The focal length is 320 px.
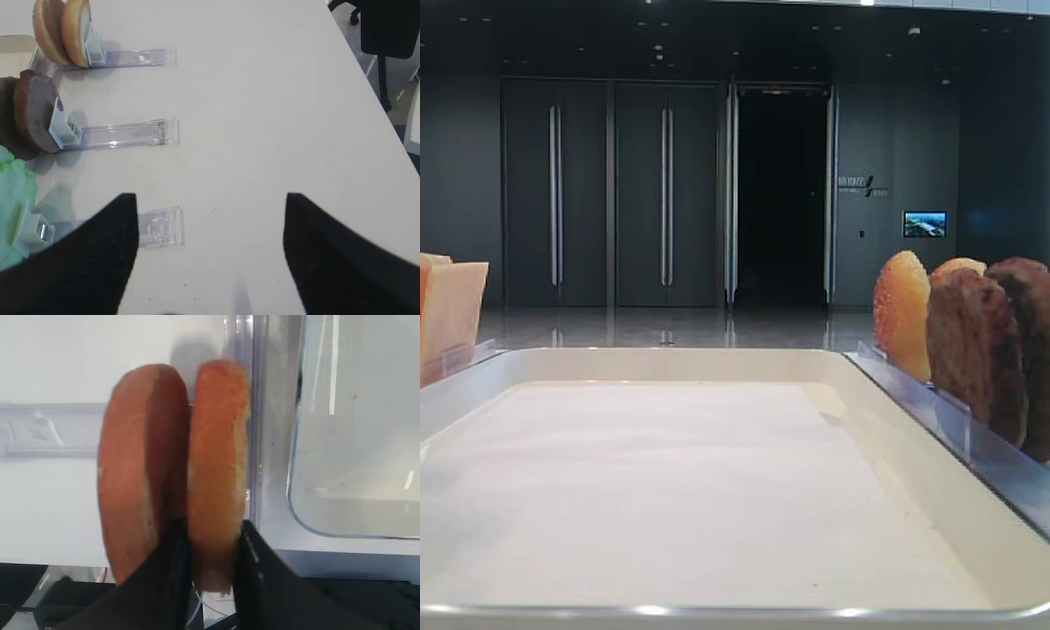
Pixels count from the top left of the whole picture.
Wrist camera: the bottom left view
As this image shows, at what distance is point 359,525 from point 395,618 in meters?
0.353

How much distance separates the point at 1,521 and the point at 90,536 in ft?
0.216

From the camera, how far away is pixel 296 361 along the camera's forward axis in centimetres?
16.3

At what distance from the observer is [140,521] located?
0.096 m

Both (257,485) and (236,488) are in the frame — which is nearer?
(236,488)

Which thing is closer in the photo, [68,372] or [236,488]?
[236,488]

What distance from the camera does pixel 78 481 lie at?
8.34 inches

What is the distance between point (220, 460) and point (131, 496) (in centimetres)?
2.9

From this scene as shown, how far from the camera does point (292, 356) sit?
6.39 inches

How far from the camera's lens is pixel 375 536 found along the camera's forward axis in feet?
0.676

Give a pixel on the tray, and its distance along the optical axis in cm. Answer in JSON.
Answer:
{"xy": [341, 532], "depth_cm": 21.0}

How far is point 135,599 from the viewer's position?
0.226 feet

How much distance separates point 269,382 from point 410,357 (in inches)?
2.68

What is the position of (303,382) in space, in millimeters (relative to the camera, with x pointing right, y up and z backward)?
(48, 39, -168)

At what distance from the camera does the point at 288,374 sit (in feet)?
0.546

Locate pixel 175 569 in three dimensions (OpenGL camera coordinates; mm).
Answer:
(-9, -29, -83)

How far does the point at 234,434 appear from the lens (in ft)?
0.293

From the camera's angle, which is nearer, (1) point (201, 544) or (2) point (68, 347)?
(1) point (201, 544)
